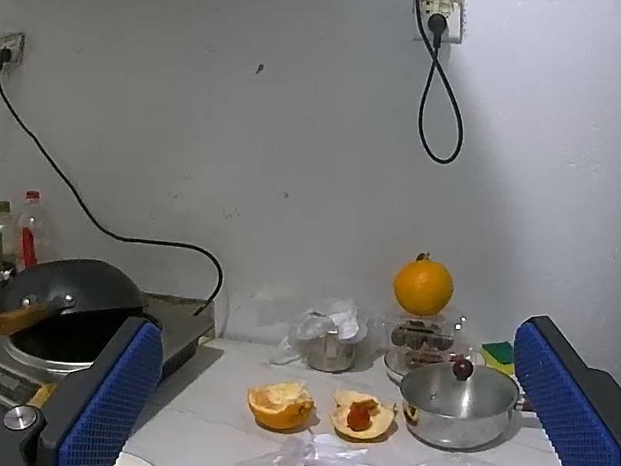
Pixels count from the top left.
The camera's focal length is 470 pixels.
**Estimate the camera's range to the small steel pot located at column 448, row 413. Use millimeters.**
Approximately 552 mm.

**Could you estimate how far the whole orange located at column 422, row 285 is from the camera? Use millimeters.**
Approximately 706 mm.

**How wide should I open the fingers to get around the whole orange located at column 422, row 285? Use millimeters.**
Approximately 92 mm.

